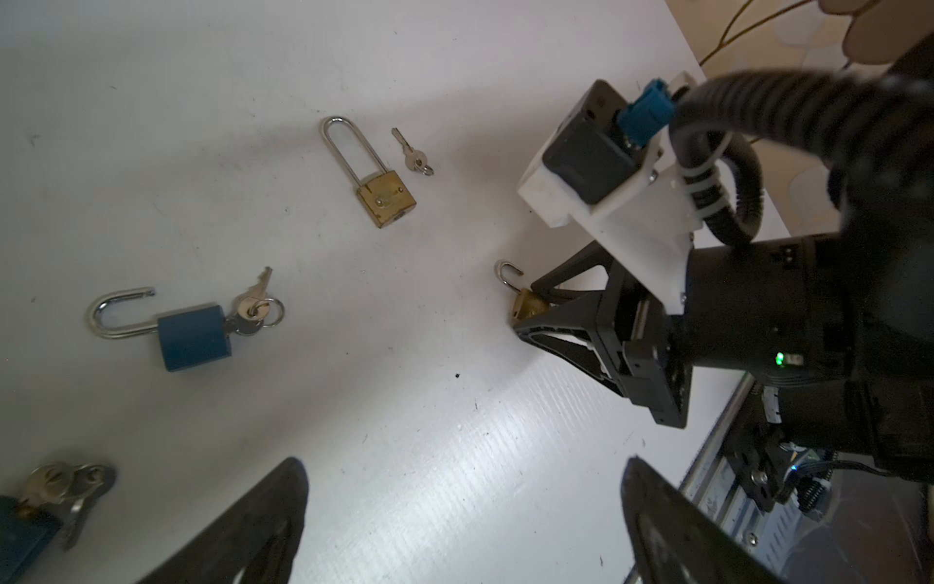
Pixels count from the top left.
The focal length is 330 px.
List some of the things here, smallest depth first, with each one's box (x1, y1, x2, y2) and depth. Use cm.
blue padlock: [87, 268, 284, 372]; 15.3 cm
silver key: [223, 312, 264, 336]; 16.6 cm
silver key: [236, 266, 272, 323]; 17.1 cm
silver key: [392, 128, 434, 176]; 23.5 cm

